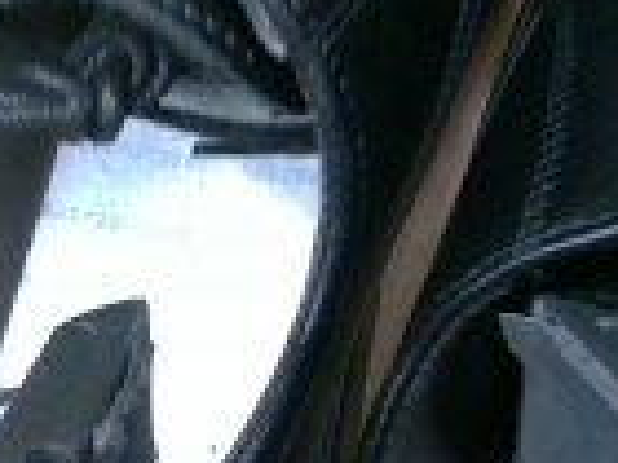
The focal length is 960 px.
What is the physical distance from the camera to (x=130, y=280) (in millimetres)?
212

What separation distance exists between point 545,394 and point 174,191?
13.4cm

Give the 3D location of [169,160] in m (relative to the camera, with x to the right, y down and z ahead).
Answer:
(-0.031, -0.016, 0.216)

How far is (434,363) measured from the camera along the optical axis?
107 mm

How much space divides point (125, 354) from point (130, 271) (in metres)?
0.126

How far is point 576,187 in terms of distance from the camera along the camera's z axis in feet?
0.331

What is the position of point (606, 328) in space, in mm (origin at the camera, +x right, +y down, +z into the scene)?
(28, 9, 91)

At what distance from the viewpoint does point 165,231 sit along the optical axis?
0.698 feet

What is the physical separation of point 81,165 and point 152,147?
17 millimetres

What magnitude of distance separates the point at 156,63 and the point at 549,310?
6.5 cm

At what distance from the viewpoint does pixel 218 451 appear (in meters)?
0.200

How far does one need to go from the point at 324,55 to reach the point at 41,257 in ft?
0.401

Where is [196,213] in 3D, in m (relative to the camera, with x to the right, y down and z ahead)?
(-0.025, -0.004, 0.212)

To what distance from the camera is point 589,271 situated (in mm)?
102

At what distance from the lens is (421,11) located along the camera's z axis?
14.0 centimetres

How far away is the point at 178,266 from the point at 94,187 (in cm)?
2.8

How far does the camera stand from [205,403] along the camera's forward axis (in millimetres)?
203

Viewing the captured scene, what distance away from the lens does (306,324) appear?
0.393ft
